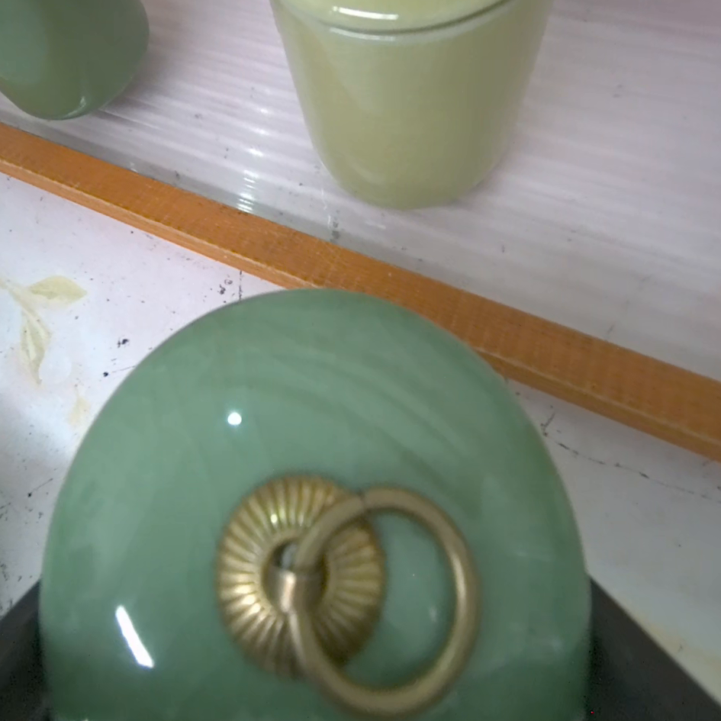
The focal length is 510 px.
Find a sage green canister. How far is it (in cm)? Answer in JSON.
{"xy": [317, 582], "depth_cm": 6.3}
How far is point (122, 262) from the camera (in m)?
0.227
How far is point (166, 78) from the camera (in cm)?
25.1
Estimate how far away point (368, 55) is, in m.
0.124
